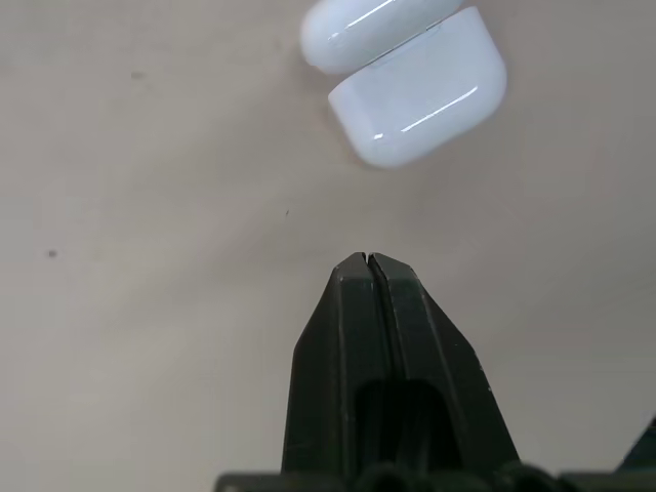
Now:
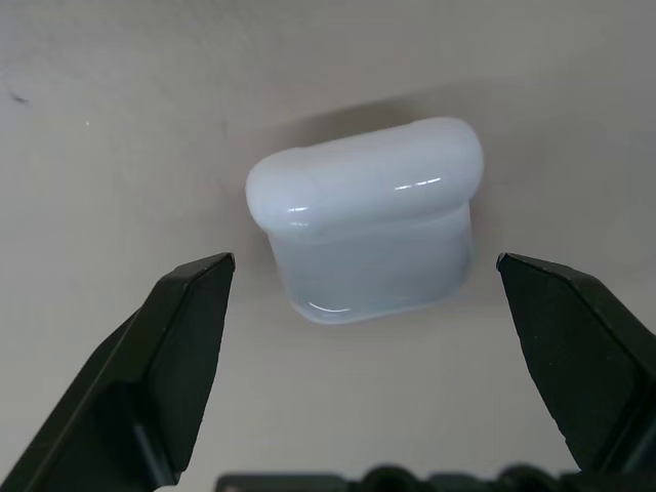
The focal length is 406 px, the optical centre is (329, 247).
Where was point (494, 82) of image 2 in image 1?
out of view
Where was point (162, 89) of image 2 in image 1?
[236, 25]
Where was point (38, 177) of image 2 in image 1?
[161, 121]
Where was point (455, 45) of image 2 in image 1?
out of view
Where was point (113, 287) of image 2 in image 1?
[225, 197]
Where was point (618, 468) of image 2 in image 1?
on the gripper
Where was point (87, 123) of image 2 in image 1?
[190, 67]
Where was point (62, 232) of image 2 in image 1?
[181, 161]
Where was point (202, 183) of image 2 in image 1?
[278, 86]
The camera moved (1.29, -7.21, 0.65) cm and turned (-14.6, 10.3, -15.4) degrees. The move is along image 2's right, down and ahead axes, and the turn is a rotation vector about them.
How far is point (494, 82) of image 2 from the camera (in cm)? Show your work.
Match in image 1: out of view, so can't triangulate
Estimated depth: about 9.6 cm
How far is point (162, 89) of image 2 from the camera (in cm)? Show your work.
Match in image 1: (236, 25)
Lens distortion: small
With the camera's turn undone = (236, 25) rotated by (14.6, -10.3, 15.4) degrees = (224, -187)
Shift in y = -187 - 89 = -276 px
Pixels from centre = -187 - 247 = -434 px
Depth = (focal length * move down - pixels from centre * move ahead) / shift = (406 * (-7.21) - (-434) * 0.65) / (-276) = (-2927.26 - (-282.1)) / (-276) = -2645.16 / (-276) = 9.6 cm
